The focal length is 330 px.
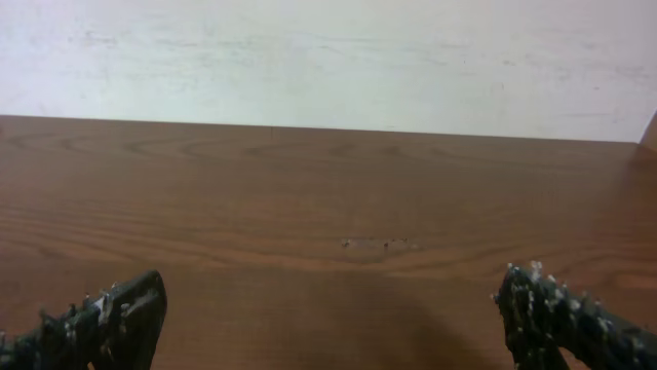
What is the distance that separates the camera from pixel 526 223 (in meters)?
0.393

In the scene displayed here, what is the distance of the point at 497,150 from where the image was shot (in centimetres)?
55.6

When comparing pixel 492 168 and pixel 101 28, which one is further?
pixel 101 28

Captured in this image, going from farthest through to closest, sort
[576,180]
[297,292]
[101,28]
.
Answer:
[101,28] → [576,180] → [297,292]

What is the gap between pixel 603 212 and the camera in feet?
1.363

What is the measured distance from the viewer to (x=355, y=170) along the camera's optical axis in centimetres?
48.9

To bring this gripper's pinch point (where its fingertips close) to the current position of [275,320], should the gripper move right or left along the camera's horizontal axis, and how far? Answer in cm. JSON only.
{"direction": "left", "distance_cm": 4.1}

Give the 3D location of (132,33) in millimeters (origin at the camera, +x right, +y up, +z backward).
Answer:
(-316, 246, -542)

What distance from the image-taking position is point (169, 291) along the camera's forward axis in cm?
29.6

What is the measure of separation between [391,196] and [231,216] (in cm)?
20.1

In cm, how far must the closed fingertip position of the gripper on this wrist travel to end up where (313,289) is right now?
21.7

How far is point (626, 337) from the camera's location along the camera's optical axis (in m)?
0.063

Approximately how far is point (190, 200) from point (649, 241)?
0.535 m

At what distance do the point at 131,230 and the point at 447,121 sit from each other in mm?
517

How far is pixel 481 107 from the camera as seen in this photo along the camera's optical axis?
58.2 centimetres

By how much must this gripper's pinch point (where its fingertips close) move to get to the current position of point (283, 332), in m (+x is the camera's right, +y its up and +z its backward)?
(-0.033, -0.084, -0.170)

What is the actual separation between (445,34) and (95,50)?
1.901 feet

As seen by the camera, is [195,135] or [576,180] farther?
[195,135]

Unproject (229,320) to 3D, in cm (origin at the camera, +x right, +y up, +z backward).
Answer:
(-7.9, -11.2, -27.3)

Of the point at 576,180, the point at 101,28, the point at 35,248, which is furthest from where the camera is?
the point at 101,28

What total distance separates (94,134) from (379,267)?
53.7cm

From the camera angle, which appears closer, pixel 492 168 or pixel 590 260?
pixel 590 260

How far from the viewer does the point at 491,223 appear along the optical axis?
1.281ft

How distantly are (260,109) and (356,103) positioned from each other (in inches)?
6.79

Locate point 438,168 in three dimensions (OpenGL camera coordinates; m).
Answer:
(0.171, 0.023, -0.502)

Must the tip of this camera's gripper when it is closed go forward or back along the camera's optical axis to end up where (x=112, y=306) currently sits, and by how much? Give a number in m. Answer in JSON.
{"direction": "back", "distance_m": 0.021}

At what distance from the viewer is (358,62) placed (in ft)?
1.814
